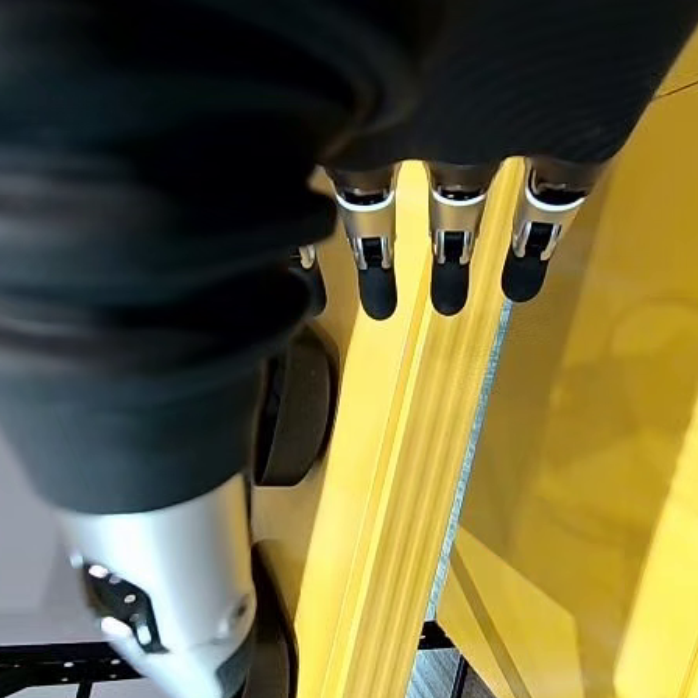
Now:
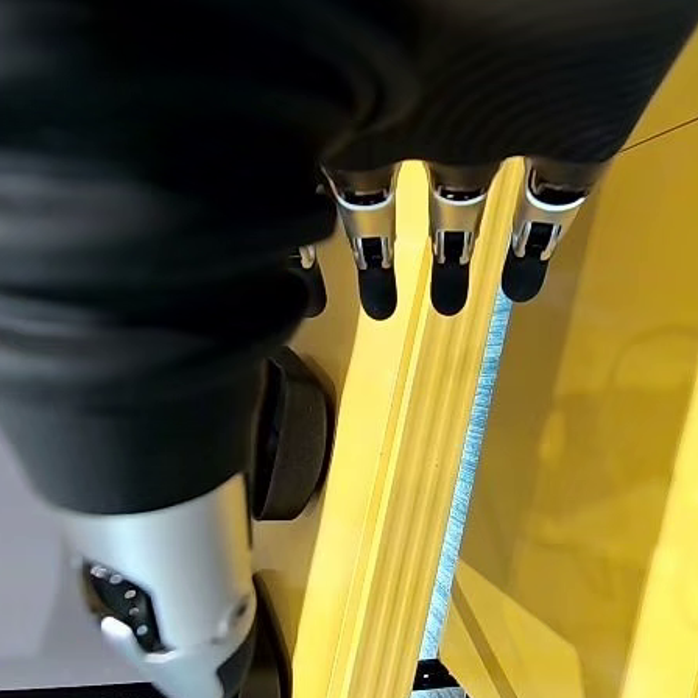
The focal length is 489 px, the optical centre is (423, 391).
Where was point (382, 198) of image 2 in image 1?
on the gripper
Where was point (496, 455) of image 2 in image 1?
[499, 423]
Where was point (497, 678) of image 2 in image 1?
[493, 641]
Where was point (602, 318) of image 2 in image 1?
[615, 284]
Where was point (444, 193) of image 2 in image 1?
on the gripper
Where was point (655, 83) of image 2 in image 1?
on the gripper
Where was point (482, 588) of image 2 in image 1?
[480, 554]
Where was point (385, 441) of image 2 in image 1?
[392, 410]
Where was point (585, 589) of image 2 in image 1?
[585, 559]
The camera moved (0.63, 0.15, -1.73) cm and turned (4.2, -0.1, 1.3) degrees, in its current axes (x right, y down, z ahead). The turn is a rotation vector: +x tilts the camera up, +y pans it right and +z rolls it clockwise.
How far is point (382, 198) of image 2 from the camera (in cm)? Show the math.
Same point in image 1: it moves with the camera, so can't triangulate
Depth by eye ≈ 13.4 cm
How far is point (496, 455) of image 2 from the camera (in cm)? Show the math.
Same point in image 1: (499, 423)
Lens distortion: small
Without the rotation = (499, 423) rotated by (-4.2, 0.1, -1.3) degrees = (502, 457)
Parallax in x = 502 - 496 = 6 px, too small to triangulate
Depth by eye ≈ 76.4 cm
